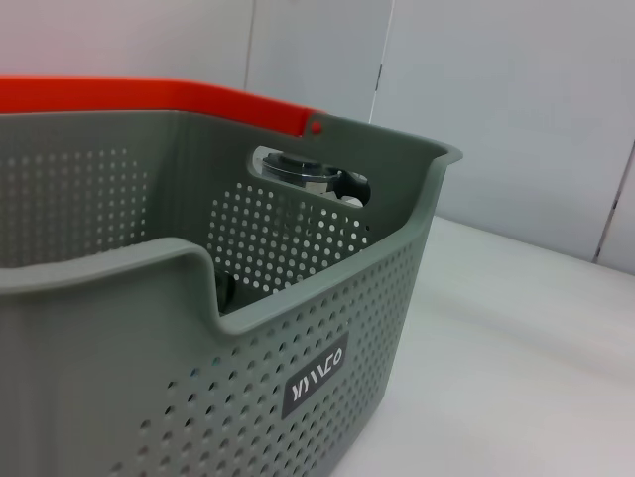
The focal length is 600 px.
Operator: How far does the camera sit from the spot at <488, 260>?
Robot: Roughly 31.2 inches.
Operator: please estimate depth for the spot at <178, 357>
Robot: Roughly 7.5 inches.
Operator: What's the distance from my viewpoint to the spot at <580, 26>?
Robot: Roughly 31.8 inches.
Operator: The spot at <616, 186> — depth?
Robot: Roughly 32.6 inches.
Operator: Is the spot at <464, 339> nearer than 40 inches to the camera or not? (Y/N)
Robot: Y.
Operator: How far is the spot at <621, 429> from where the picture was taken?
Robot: Roughly 18.7 inches.
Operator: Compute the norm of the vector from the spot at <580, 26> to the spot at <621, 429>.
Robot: Roughly 22.0 inches.
